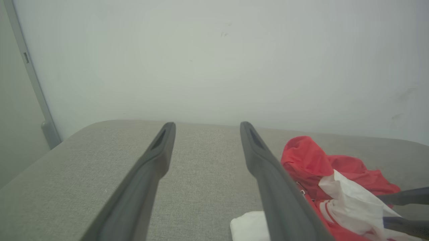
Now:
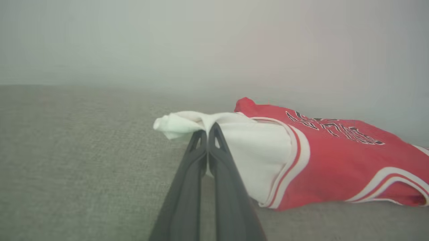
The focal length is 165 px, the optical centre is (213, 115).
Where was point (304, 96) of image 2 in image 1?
[258, 110]
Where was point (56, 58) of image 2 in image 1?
[112, 110]
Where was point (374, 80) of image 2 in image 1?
[294, 92]
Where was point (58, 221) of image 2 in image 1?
[144, 150]
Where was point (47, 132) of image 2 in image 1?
[130, 131]
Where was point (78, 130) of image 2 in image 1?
[142, 130]
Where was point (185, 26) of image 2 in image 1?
[183, 83]
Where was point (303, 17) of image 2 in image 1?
[240, 70]
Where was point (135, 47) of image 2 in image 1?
[158, 97]
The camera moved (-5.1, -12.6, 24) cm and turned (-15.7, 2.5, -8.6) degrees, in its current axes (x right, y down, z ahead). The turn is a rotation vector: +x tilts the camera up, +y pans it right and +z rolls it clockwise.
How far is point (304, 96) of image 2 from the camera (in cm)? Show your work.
Match in image 1: (258, 110)
Lens distortion: small
Corrected for the turn = (258, 110) rotated by (15.7, -2.5, 8.6) degrees = (256, 70)
Parallax in x = 256 − 304 = -48 px
Pixels from centre = 256 − 213 = 43 px
Depth = (focal length × move right − pixels from centre × move ahead) ÷ parallax = (165 × (-5.1) − 43 × 24) ÷ (-48) = (-841.5 − 1032) ÷ (-48) = -1873.5 ÷ (-48) = 39.0 cm
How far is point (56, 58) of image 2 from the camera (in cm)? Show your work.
Match in image 1: (112, 110)
Lens distortion: too large to triangulate
Depth by eye ≈ 36.4 cm
